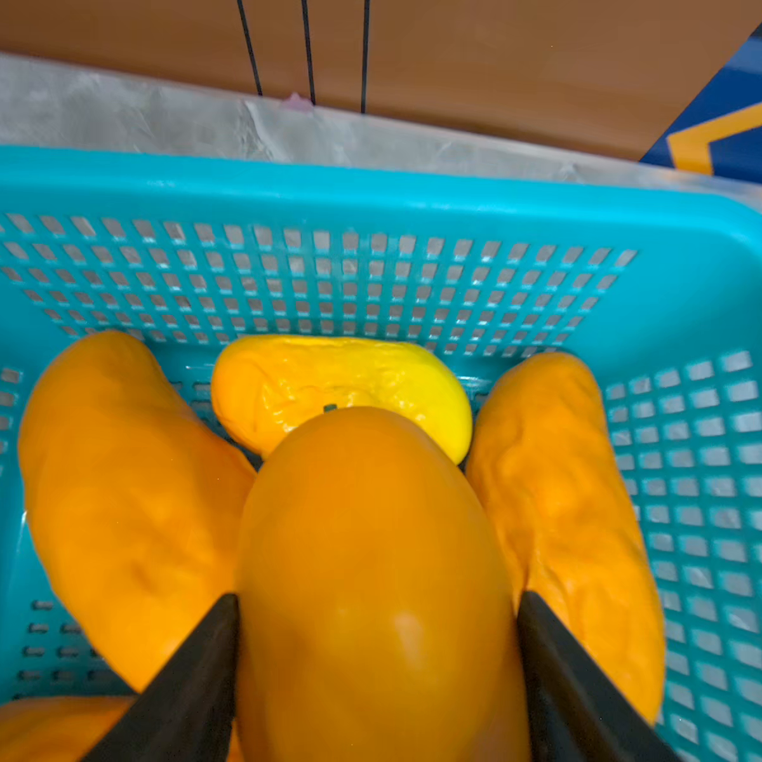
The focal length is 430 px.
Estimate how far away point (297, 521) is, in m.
0.085
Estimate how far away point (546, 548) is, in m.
0.161
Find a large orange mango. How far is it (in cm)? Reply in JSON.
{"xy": [380, 662], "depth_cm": 7.1}
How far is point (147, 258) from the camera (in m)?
0.164
